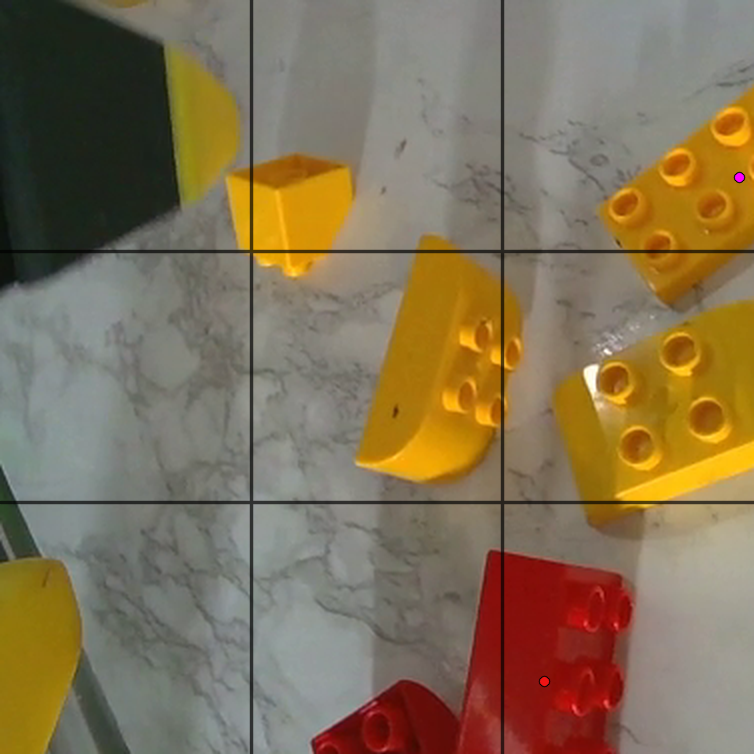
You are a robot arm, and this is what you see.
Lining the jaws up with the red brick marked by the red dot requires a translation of 1.6 centimetres right and 6.1 centimetres down.
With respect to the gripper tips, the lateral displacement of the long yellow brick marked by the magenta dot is 6.7 centimetres right.
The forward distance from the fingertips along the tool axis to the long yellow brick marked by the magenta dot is 11.9 centimetres.
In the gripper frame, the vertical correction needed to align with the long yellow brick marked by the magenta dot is 1.9 centimetres up.
